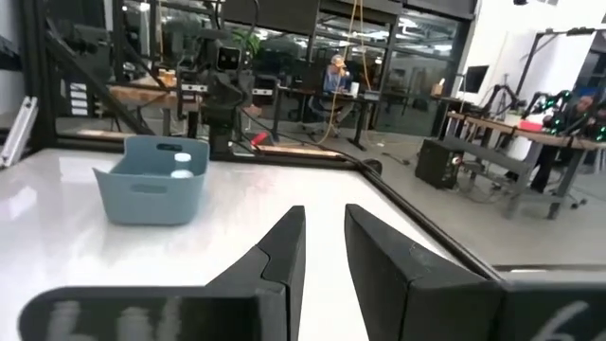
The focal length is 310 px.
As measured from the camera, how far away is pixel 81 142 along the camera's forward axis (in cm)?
67.5

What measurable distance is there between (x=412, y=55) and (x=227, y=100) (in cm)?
519.9

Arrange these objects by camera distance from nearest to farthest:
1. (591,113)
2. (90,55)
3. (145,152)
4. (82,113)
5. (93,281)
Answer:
(93,281), (145,152), (82,113), (90,55), (591,113)

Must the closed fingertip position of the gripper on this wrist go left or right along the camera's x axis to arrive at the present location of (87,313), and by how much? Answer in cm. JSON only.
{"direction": "left", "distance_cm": 3.5}

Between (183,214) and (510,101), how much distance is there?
4.202m

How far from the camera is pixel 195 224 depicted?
45.5 cm

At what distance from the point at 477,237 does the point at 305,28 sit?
382.2 centimetres

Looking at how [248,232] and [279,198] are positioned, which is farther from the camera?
[279,198]

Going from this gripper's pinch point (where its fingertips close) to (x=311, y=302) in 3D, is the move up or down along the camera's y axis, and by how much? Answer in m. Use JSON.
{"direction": "down", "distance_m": 0.127}

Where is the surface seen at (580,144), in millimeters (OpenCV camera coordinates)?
(2554, -229, 2776)

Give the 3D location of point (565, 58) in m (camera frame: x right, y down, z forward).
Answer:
(2.950, -1.240, 3.391)

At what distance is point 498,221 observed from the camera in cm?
302.2

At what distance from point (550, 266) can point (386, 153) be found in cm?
288.0

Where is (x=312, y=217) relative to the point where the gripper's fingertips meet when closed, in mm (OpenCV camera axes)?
(10, 64, 423)

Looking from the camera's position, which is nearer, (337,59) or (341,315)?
(341,315)

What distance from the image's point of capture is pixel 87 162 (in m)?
0.612

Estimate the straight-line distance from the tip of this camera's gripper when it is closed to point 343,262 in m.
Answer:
0.328

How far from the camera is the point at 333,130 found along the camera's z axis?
5145 millimetres

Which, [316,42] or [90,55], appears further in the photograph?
[316,42]

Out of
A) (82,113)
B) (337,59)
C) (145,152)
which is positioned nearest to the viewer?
(145,152)

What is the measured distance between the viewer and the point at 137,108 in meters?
1.747

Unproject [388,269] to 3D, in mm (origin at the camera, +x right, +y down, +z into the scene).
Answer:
(19, 22, 68)

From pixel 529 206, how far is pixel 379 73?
2.828 metres

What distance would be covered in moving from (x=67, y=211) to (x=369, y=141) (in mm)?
5155

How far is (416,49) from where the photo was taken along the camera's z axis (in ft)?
16.449

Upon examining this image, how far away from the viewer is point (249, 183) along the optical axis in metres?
0.637

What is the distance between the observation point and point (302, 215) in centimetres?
9.7
